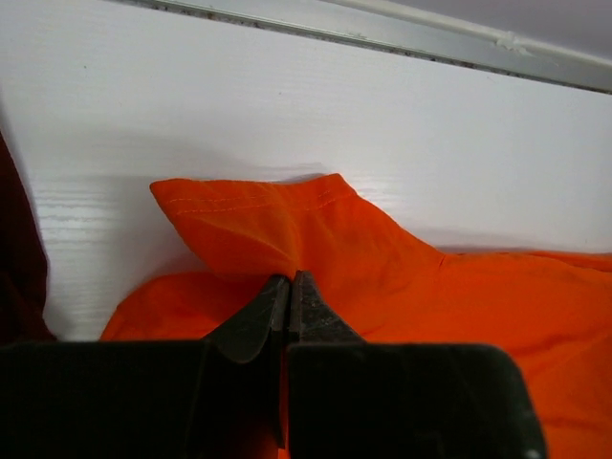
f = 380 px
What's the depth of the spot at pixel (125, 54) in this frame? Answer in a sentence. The spot at pixel (125, 54) is at a depth of 192 millimeters.
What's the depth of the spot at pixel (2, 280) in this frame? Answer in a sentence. The spot at pixel (2, 280) is at a depth of 163 millimeters.
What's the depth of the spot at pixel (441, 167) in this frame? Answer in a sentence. The spot at pixel (441, 167) is at a depth of 282 millimeters.
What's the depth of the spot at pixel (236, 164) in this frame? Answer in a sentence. The spot at pixel (236, 164) is at a depth of 220 millimeters.
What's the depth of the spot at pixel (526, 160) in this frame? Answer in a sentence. The spot at pixel (526, 160) is at a depth of 319 millimeters.
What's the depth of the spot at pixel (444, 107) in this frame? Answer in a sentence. The spot at pixel (444, 107) is at a depth of 279 millimeters.
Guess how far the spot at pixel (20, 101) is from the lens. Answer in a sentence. The camera's distance to the spot at pixel (20, 101) comes out to 176 millimeters.
